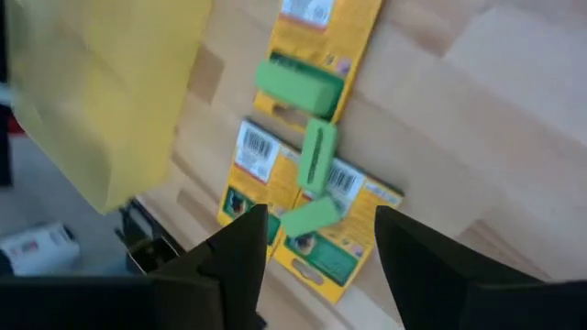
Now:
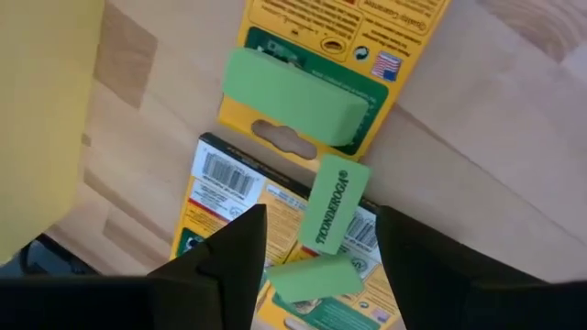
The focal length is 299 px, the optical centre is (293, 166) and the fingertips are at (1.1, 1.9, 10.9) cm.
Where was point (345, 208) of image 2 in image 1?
[323, 156]
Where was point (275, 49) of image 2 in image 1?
[285, 61]
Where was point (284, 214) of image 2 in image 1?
[290, 169]
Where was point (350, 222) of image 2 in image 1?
[328, 168]
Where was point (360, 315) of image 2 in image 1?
[344, 252]
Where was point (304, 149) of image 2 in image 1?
[301, 121]
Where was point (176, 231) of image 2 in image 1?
[223, 191]
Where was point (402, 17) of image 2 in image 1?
[349, 37]
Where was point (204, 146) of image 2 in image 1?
[244, 124]
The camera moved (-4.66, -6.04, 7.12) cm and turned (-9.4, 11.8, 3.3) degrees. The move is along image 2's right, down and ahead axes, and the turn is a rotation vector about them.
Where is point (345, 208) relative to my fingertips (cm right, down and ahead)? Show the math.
Same point in image 1: (323, 156)
Lens distortion: small
With the camera's turn undone = (323, 156) rotated by (9.4, -11.8, -3.3) degrees = (259, 106)
Disparity in y = 106 - 208 = -102 px
Pixels from centre = 106 - 166 = -60 px
Depth = (focal length * move down - pixels from centre * move ahead) / disparity = (299 * (-6.04) - (-60) * 7.12) / (-102) = (-1805.96 - (-427.2)) / (-102) = -1378.76 / (-102) = 13.5 cm
Right of the camera = (x - centre x) * depth / focal length = (345 - 293) * 13.5 / 299 = 2.3 cm
Down from the camera = (y - centre y) * depth / focal length = (208 - 166) * 13.5 / 299 = 1.9 cm
Offset = (right, down, depth) - fingertips = (2.3, 1.9, 13.5) - (1.1, 1.9, 10.9) = (1.2, 0.0, 2.6) cm
Is that point where the fingertips would close? no
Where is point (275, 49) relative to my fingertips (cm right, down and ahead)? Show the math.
Same point in image 1: (285, 61)
Lens distortion: small
With the camera's turn undone = (285, 61) rotated by (9.4, -11.8, -3.3) degrees = (211, 0)
Disparity in x = 211 - 275 = -64 px
Pixels from centre = 211 - 293 = -82 px
Depth = (focal length * move right - pixels from centre * move ahead) / disparity = (299 * (-4.66) - (-82) * 7.12) / (-64) = (-1393.34 - (-583.84)) / (-64) = -809.5 / (-64) = 12.6 cm
Right of the camera = (x - centre x) * depth / focal length = (275 - 293) * 12.6 / 299 = -0.8 cm
Down from the camera = (y - centre y) * depth / focal length = (49 - 166) * 12.6 / 299 = -4.9 cm
Offset = (right, down, depth) - fingertips = (-0.8, -4.9, 12.6) - (1.1, 1.9, 10.9) = (-1.9, -6.8, 1.7) cm
Is that point where the fingertips would close? no
